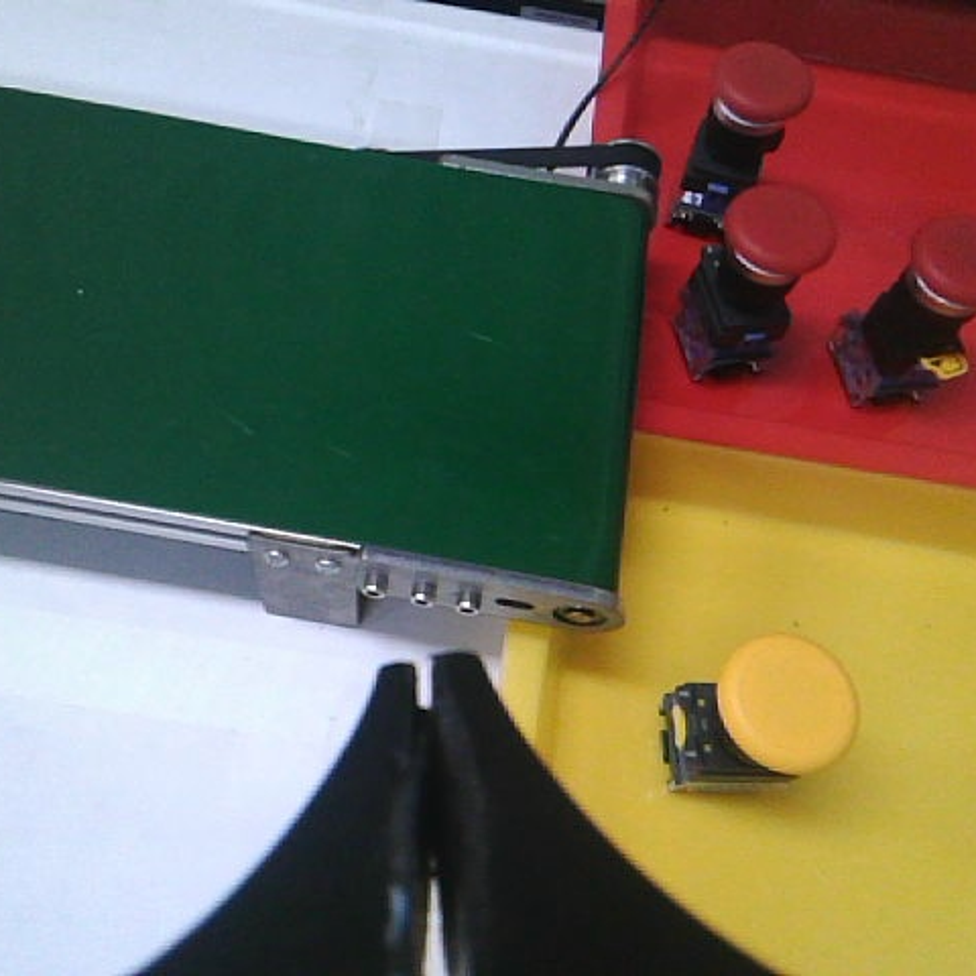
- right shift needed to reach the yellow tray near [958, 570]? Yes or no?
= Yes.
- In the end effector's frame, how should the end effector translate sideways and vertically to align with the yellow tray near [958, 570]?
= Right by 19.4cm, down by 9.7cm.
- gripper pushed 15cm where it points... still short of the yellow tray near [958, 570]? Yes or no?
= Yes.
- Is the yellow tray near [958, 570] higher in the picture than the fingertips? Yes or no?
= Yes.
